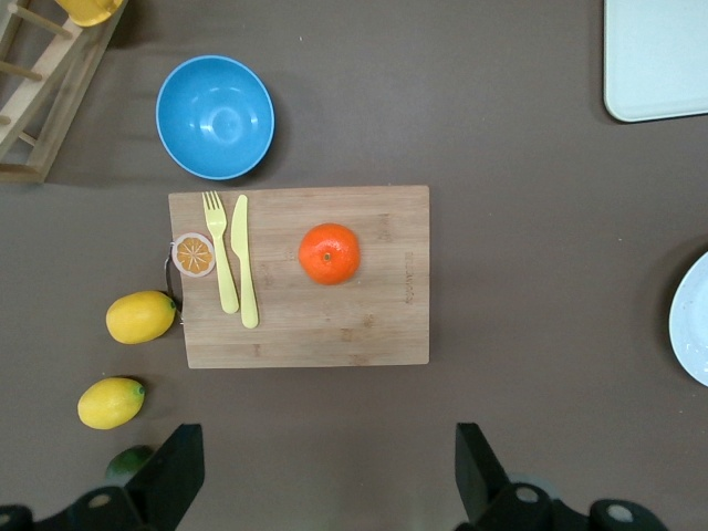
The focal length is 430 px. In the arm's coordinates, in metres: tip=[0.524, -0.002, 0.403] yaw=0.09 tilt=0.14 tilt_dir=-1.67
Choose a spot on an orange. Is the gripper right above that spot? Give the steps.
Orange: at (328, 254)
Going straight down, the gripper lands at: (356, 253)
Offset right in the picture ≈ -0.033 m
Offset up in the picture ≈ 0.003 m
Picture right, in the arm's axes = (cos(yaw), sin(yaw)) = (cos(0.09), sin(0.09)) = (0.996, 0.090)
Picture up, in the arm's axes = (-sin(yaw), cos(yaw)) = (-0.090, 0.996)
Move = offset right × picture right + offset up × picture up = -0.033 × (0.996, 0.090) + 0.003 × (-0.090, 0.996) = (-0.033, 0.000) m
Target = tip + move = (0.524, -0.002) + (-0.033, 0.000) = (0.491, -0.002) m
Length of the move = √((-0.033)² + 0.000²) = 0.033 m
Lined up (within 0.02 m)? 0.033 ≥ 0.02, so no
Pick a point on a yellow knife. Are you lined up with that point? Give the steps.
Yellow knife: at (239, 221)
Going straight down, the gripper lands at: (356, 253)
Offset right in the picture ≈ -0.148 m
Offset up in the picture ≈ 0.036 m
Picture right, in the arm's axes = (cos(yaw), sin(yaw)) = (cos(0.09), sin(0.09)) = (0.996, 0.090)
Picture up, in the arm's axes = (-sin(yaw), cos(yaw)) = (-0.090, 0.996)
Move = offset right × picture right + offset up × picture up = -0.148 × (0.996, 0.090) + 0.036 × (-0.090, 0.996) = (-0.151, 0.023) m
Target = tip + move = (0.524, -0.002) + (-0.151, 0.023) = (0.373, 0.021) m
Length of the move = √((-0.151)² + 0.023²) = 0.153 m
Lined up (within 0.02 m)? 0.153 ≥ 0.02, so no
